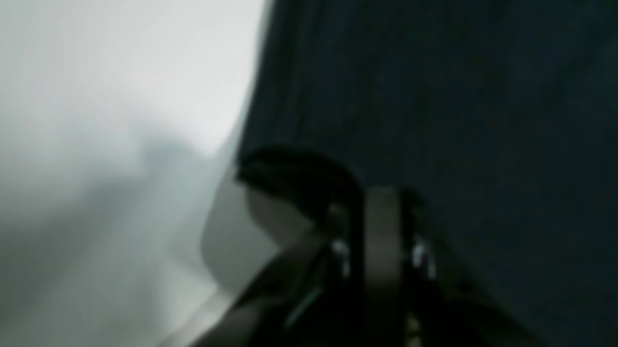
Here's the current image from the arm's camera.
Where in the image do you see a black cloth, and how far from the camera (in cm)?
Answer: (580, 123), 22 cm
